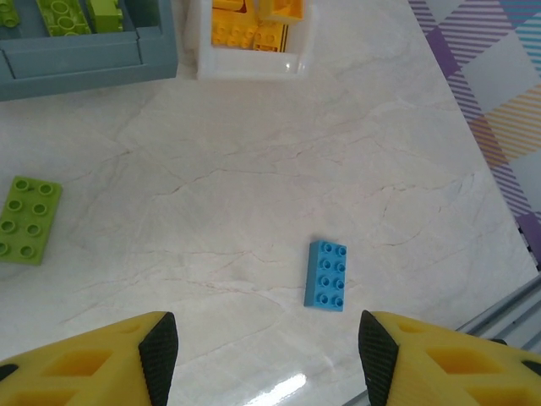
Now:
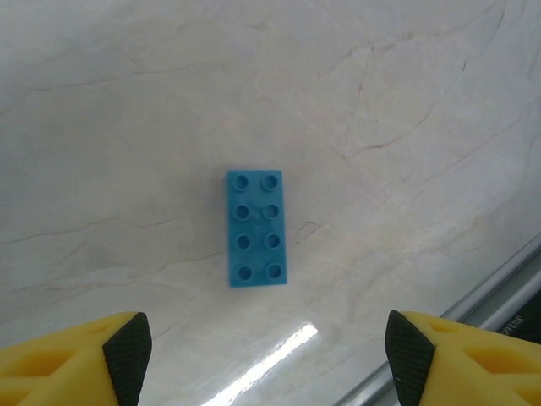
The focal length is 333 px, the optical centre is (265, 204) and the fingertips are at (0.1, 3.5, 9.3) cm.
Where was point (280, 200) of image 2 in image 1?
[345, 263]
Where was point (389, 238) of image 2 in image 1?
[392, 300]
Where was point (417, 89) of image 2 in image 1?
[414, 216]
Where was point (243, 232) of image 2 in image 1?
[326, 276]
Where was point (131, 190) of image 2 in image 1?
[261, 238]
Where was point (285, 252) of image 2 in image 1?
[345, 292]
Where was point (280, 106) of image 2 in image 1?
[343, 209]
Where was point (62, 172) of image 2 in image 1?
[227, 219]
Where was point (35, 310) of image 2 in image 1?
[198, 297]
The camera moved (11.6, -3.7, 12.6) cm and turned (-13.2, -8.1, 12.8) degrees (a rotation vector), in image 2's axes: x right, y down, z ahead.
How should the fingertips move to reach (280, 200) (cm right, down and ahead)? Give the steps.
In image 1: (345, 263)
Lens distortion: small
Without the rotation = (345, 263) rotated by (13.2, 8.1, -12.8) degrees = (399, 162)
Shift in x = 399 - 280 = 119 px
Pixels from centre = 399 - 265 = 134 px
Depth = (focal length · move right - pixels from centre · move ahead) / shift = (333 · 11.6 - 134 · 12.6) / 119 = (3862.8 - 1688.4) / 119 = 2174.4 / 119 = 18.3 cm
Right of the camera = (x - centre x) · depth / focal length = (280 - 265) · 18.3 / 333 = 0.8 cm
Down from the camera = (y - centre y) · depth / focal length = (200 - 204) · 18.3 / 333 = -0.2 cm
Offset = (right, down, depth) - fingertips = (0.8, -0.2, 18.3) - (0.1, 3.5, 9.3) = (0.7, -3.7, 9.0) cm
Between the fingers? no
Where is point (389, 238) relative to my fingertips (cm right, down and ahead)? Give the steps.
In image 1: (392, 300)
Lens distortion: small
Without the rotation = (392, 300) rotated by (13.2, 8.1, -12.8) degrees = (455, 188)
Shift in x = 455 - 389 = 66 px
Pixels from centre = 455 - 265 = 190 px
Depth = (focal length · move right - pixels from centre · move ahead) / shift = (333 · 11.6 - 190 · 12.6) / 66 = (3862.8 - 2394) / 66 = 1468.8 / 66 = 22.3 cm
Right of the camera = (x - centre x) · depth / focal length = (389 - 265) · 22.3 / 333 = 8.3 cm
Down from the camera = (y - centre y) · depth / focal length = (238 - 204) · 22.3 / 333 = 2.3 cm
Offset = (right, down, depth) - fingertips = (8.3, 2.3, 22.3) - (0.1, 3.5, 9.3) = (8.2, -1.2, 13.0) cm
Between the fingers? no
